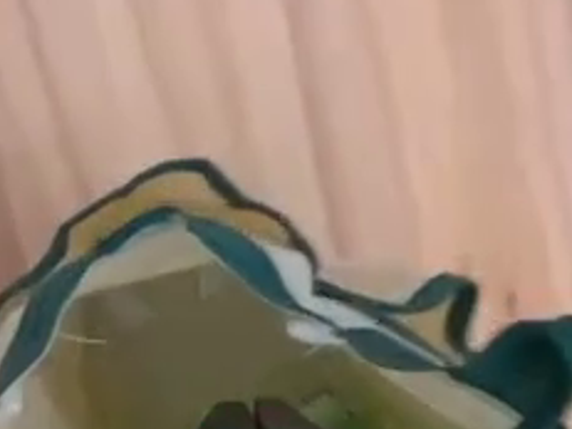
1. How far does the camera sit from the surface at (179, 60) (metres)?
0.297
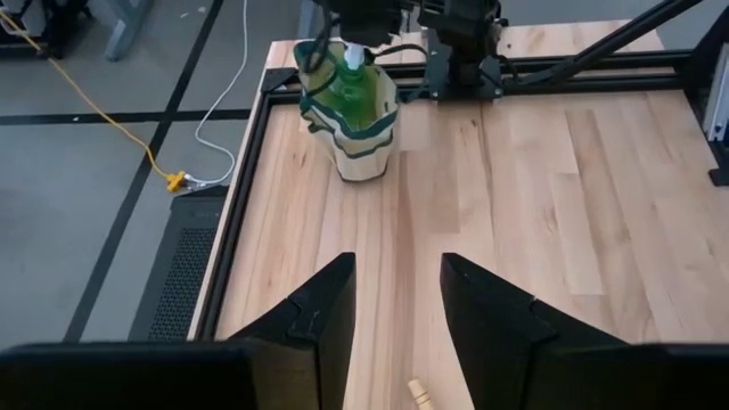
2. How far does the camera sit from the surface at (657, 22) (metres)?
0.512
